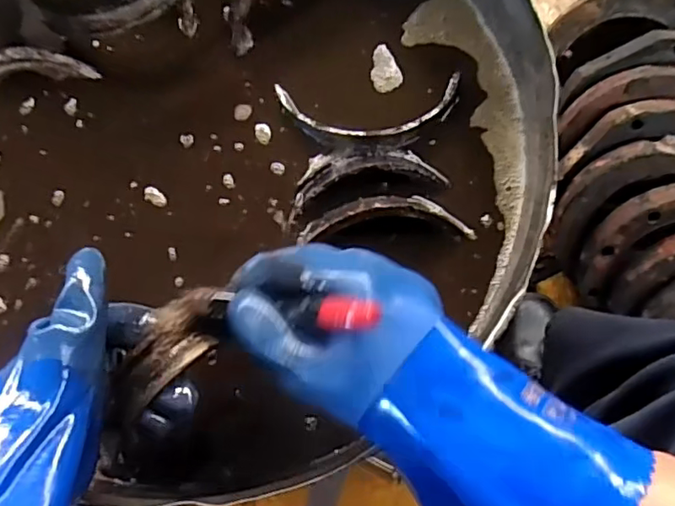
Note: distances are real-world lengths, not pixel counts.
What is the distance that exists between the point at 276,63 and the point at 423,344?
339mm

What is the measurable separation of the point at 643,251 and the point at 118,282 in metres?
0.579

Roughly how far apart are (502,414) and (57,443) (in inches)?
9.34

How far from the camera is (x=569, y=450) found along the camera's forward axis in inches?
10.76

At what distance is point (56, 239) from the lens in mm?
494

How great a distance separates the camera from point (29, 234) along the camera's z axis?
497 mm

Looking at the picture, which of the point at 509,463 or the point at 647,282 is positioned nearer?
the point at 509,463

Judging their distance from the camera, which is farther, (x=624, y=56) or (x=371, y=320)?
(x=624, y=56)

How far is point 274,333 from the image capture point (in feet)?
1.049

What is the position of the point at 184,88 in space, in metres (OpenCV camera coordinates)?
(-0.139, -0.150, 0.530)

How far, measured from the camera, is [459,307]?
469 mm

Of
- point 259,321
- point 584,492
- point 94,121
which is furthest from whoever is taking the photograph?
point 94,121

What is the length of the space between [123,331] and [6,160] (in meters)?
0.231

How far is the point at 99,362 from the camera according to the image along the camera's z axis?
358 mm

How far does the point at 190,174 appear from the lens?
1.663ft

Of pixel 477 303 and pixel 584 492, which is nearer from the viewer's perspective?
pixel 584 492

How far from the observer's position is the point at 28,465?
1.001ft

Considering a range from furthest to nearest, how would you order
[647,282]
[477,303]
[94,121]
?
[647,282] > [94,121] > [477,303]

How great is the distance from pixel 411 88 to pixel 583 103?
320mm

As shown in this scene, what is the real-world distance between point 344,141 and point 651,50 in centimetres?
46.4

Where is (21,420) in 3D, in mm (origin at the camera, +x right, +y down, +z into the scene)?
(-171, 90, 315)

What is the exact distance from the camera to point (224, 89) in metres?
0.527

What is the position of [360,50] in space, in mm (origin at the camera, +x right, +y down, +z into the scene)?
(21, -186, 534)
